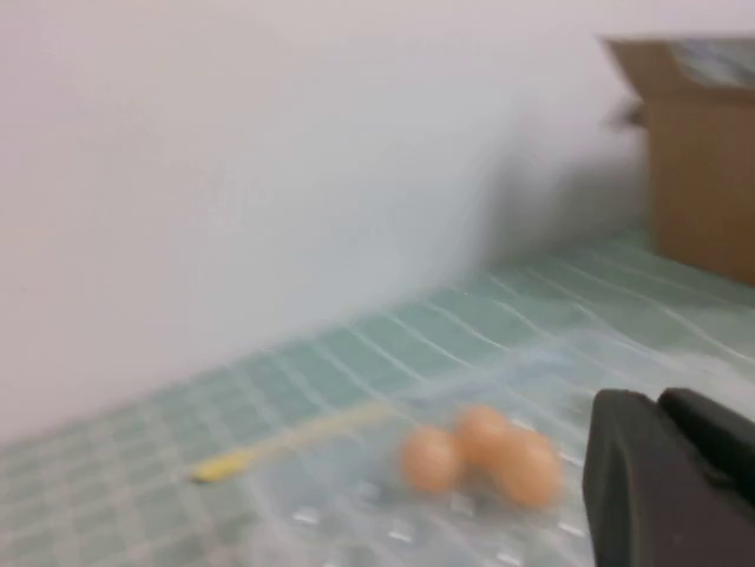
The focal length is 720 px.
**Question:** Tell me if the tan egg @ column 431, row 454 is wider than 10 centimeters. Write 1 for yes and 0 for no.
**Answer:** 0

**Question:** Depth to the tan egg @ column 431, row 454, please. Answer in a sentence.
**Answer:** The camera sees the tan egg @ column 431, row 454 at a depth of 48.7 centimeters.

